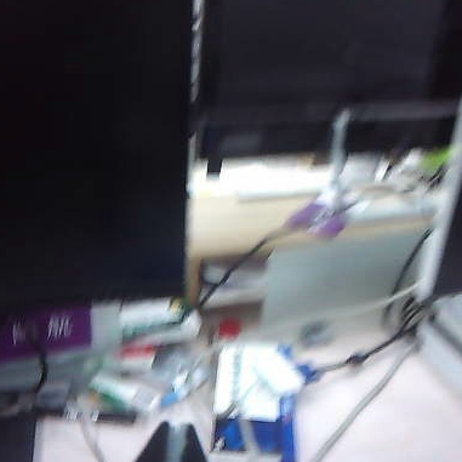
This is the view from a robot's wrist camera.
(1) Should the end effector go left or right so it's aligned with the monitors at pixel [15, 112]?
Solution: Left.
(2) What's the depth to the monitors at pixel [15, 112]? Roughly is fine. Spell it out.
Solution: Thirty-seven centimetres.
